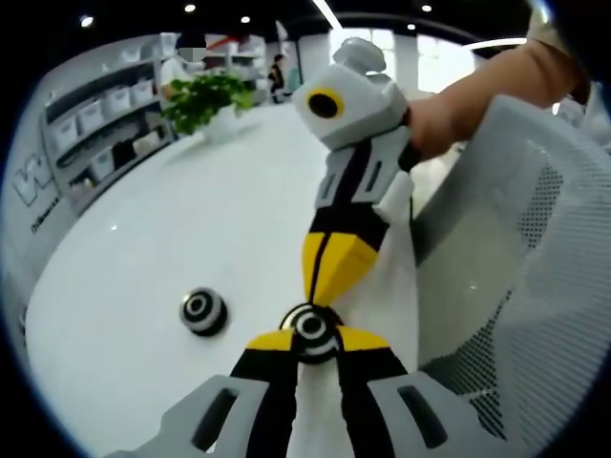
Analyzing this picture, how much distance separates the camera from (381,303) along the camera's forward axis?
156 mm

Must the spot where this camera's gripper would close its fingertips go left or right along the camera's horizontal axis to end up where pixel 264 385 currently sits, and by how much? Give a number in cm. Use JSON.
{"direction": "left", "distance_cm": 1.9}

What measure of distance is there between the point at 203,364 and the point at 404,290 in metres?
0.18

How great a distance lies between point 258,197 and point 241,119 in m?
1.02

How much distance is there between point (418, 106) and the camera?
13.6 centimetres

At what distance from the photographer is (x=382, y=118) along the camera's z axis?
0.379ft

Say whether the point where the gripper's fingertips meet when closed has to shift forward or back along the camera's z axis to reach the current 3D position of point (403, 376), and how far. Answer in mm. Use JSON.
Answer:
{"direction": "back", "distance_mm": 62}

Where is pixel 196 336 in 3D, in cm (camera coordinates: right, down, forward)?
(-10.2, 9.0, 14.2)

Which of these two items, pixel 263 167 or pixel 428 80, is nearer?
pixel 263 167

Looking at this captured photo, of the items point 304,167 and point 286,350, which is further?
point 304,167

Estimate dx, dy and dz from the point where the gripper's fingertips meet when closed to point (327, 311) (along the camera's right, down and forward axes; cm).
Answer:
(0.8, -0.4, 2.0)

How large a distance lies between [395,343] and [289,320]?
8.3 cm

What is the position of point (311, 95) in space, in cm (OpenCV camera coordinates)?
(0.0, -9.7, 11.9)

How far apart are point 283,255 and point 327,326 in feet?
0.33

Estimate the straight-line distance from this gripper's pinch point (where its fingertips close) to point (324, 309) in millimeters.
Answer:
23

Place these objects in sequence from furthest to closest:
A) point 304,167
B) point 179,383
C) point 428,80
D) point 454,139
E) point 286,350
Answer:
point 428,80
point 304,167
point 454,139
point 179,383
point 286,350

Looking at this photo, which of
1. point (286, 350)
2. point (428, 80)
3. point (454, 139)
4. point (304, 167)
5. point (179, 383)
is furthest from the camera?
point (428, 80)

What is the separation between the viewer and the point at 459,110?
0.13 m

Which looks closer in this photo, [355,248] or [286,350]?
[286,350]

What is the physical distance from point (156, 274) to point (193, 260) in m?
0.06

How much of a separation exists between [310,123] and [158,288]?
0.23 meters

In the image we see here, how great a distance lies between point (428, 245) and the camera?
0.692 feet

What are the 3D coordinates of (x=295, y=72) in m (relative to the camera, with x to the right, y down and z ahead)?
(-0.153, -1.531, 1.478)

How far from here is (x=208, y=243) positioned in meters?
0.23

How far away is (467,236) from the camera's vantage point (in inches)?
6.31

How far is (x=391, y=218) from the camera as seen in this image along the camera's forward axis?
0.11m

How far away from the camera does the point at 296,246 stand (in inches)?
8.40
